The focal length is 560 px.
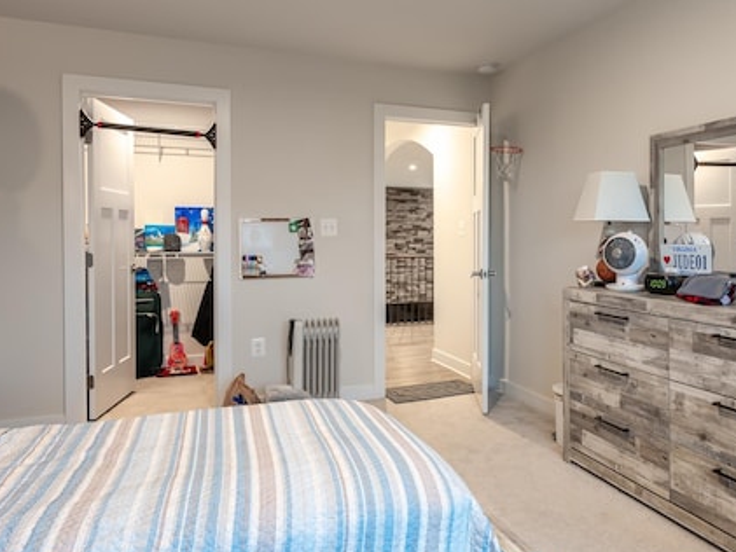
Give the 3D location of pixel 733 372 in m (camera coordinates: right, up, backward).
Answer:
(1.36, -0.36, -1.95)

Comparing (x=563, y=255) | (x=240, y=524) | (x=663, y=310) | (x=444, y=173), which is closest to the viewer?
(x=240, y=524)

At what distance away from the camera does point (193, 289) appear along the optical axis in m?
5.75

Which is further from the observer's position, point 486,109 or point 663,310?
point 486,109

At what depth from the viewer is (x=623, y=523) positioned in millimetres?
2297

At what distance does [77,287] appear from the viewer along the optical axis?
3.59 meters

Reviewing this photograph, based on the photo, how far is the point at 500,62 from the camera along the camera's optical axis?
12.7 ft

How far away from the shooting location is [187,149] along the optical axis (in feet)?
18.9

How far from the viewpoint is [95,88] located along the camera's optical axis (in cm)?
353

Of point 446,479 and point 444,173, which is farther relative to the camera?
point 444,173

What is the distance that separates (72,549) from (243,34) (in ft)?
10.3

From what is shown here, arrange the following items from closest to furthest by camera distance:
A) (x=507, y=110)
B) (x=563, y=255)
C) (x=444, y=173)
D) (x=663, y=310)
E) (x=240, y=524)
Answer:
(x=240, y=524) < (x=663, y=310) < (x=563, y=255) < (x=507, y=110) < (x=444, y=173)

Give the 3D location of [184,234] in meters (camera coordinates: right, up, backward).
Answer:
(-1.78, 0.42, -5.69)

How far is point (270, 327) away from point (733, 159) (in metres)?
2.93

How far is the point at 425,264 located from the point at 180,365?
13.6 feet

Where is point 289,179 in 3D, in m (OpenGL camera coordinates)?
(-0.53, 0.68, -3.89)

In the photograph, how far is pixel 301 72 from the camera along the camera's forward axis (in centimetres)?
387

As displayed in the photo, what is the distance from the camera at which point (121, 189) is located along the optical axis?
425 centimetres

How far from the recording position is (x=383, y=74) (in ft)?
13.2

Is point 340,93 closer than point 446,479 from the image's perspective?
No

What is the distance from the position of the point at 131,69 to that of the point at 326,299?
75.7 inches

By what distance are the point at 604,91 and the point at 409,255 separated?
5.46m

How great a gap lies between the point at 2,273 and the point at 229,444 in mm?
2720
